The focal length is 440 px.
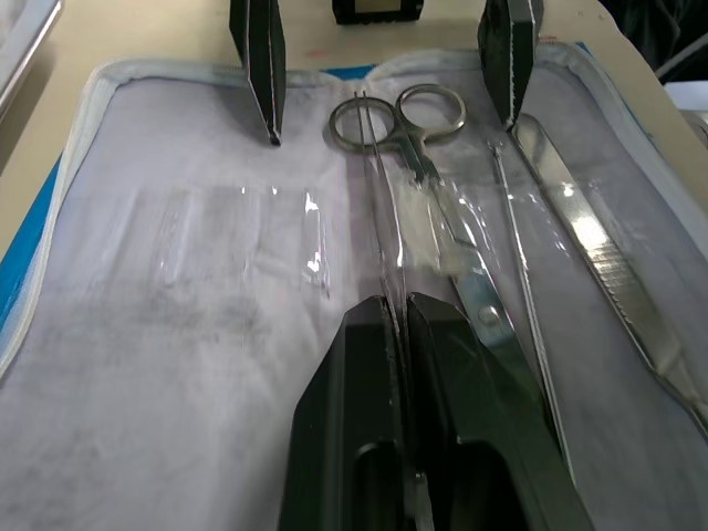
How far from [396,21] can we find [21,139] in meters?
0.160

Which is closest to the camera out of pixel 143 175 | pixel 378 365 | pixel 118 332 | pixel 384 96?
pixel 378 365

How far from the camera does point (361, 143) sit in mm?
140

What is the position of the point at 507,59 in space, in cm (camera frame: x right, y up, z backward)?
(4.9, 6.6, -13.8)

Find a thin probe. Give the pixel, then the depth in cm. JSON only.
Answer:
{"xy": [516, 232], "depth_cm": 11.8}

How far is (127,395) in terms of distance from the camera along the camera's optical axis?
8.9 cm

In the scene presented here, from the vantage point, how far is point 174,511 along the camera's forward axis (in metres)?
0.077

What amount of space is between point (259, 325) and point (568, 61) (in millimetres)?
147

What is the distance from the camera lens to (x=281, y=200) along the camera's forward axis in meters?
0.123

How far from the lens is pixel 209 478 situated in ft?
0.262

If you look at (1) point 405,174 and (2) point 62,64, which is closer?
(1) point 405,174

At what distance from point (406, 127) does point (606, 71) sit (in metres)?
0.086

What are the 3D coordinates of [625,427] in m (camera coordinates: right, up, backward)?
(0.056, -0.033, -0.088)

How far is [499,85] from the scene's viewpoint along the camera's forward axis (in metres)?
0.143

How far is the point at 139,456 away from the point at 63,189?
0.268 ft

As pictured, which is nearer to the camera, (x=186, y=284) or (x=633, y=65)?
(x=186, y=284)

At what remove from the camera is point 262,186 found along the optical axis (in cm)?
12.7

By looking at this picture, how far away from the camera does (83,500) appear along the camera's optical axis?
78 millimetres
